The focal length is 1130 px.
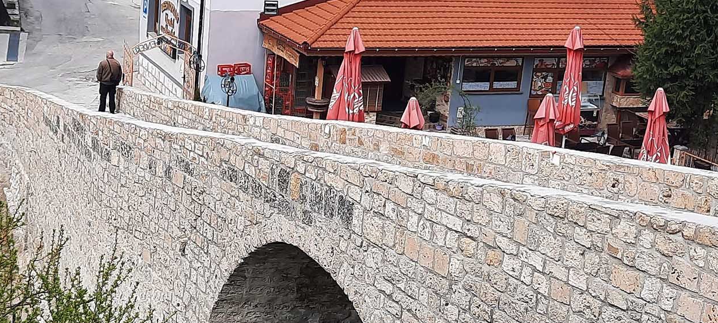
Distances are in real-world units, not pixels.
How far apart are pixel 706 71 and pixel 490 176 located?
8.91 metres

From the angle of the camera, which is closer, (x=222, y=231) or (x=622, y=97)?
(x=222, y=231)

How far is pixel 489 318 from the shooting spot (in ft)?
26.1

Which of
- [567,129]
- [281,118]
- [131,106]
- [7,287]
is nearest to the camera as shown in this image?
[7,287]

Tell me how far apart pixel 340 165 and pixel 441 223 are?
137 cm

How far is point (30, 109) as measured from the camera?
59.9 feet

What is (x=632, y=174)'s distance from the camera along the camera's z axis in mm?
9430

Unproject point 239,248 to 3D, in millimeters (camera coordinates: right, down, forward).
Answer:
(-1168, 853, 11027)

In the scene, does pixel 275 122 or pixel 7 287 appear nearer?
pixel 7 287

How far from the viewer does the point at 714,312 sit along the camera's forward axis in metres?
6.21

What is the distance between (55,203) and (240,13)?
521 cm

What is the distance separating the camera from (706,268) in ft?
20.4

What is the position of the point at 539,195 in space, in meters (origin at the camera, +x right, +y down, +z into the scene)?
(1.16, 0.22, 7.37)

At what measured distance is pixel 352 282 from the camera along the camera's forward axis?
9306 millimetres

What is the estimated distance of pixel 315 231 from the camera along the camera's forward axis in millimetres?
9750

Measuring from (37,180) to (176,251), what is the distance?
6.59 meters

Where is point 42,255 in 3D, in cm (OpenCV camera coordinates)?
(-504, 149, 1782)

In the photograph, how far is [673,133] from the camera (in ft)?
67.6

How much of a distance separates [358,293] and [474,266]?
1.55 meters

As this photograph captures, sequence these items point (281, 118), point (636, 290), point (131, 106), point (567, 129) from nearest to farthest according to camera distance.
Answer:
1. point (636, 290)
2. point (281, 118)
3. point (567, 129)
4. point (131, 106)

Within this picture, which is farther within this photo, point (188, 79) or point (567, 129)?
point (188, 79)

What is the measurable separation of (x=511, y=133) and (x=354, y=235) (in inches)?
468

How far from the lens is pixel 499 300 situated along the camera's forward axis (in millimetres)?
7808
